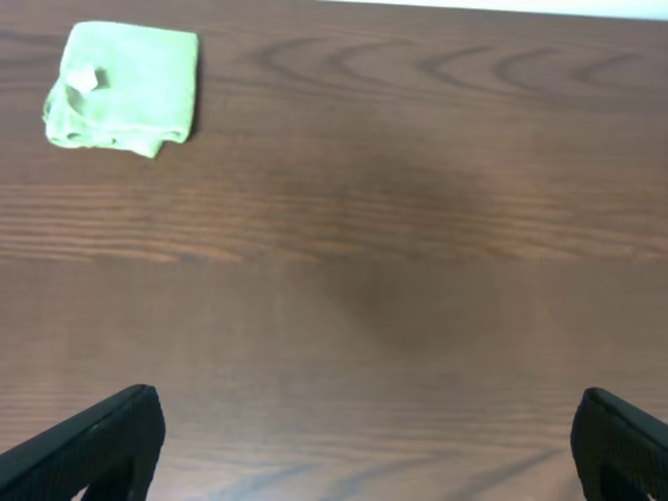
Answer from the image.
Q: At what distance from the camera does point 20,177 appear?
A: 46.2 centimeters
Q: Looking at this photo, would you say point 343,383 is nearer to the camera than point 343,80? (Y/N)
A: Y
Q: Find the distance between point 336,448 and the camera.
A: 38.3 centimeters
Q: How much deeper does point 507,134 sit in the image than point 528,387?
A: 10.5 centimeters
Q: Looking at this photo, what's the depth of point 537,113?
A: 52.7 centimeters
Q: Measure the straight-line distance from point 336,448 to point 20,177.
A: 40.0 centimeters
